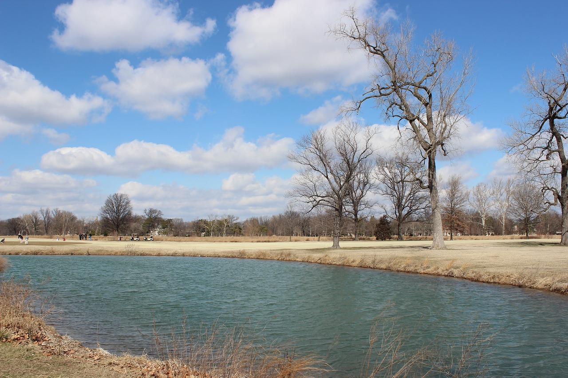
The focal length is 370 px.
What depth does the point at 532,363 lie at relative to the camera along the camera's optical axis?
8492 mm

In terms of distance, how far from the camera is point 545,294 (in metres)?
15.8

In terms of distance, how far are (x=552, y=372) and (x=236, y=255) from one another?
32.5 m

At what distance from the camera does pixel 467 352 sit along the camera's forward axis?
705 centimetres

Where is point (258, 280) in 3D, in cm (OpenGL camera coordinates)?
(-149, -529, -2152)

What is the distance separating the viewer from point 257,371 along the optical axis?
6500 mm

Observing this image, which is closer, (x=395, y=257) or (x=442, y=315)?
(x=442, y=315)

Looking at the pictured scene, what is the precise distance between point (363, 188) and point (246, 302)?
189 feet

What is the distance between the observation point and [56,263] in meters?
31.6

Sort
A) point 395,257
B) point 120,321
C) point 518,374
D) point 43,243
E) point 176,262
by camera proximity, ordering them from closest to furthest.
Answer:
point 518,374, point 120,321, point 395,257, point 176,262, point 43,243

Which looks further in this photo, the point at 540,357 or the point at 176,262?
the point at 176,262

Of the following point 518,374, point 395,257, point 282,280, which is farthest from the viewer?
point 395,257

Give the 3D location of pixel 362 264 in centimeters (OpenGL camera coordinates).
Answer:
(579, -557, -2762)

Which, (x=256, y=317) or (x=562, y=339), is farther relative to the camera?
(x=256, y=317)

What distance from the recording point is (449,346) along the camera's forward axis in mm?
9539

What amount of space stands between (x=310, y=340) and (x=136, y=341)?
4.67 m

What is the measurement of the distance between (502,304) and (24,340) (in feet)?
49.8

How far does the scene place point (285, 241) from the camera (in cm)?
7162

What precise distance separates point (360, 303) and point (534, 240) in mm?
50006

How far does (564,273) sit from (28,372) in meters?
20.6

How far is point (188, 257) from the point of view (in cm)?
3956

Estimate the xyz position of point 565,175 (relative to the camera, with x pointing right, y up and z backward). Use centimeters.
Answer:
(2615, 128, -3478)

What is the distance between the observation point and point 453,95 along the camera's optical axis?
97.1 ft
